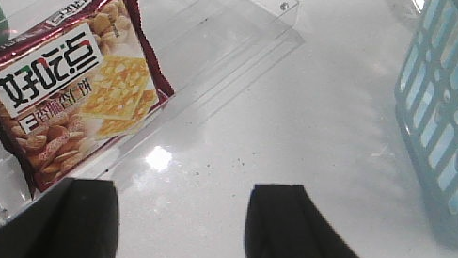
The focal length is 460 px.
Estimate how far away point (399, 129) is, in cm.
41.8
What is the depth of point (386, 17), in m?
0.505
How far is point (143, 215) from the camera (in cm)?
37.5
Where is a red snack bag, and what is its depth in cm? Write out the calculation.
Pixel: (74, 85)
Endpoints: (37, 24), (112, 141)
Size in the image = √((112 − 37)² + (141 − 24)²) = 139 px
Real size ≈ 11.5 cm
Distance from the camera = focal length × real size / size in the image = 460 × 11.5 / 139 = 38.1 cm
